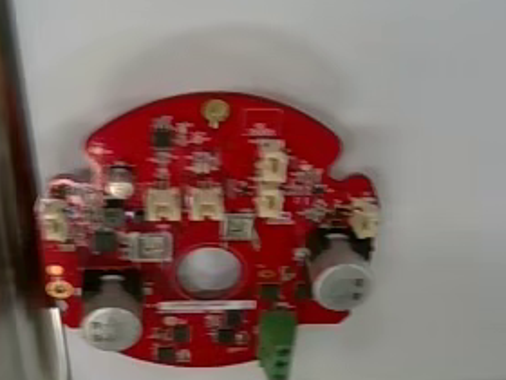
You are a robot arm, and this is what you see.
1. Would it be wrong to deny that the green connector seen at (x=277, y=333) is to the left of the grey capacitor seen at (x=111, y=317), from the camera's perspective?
no
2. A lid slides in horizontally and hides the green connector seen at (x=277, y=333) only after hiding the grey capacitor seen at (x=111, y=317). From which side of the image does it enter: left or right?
left
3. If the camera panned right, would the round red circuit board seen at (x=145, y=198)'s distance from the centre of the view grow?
yes
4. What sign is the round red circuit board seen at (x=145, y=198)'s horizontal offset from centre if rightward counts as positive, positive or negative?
negative
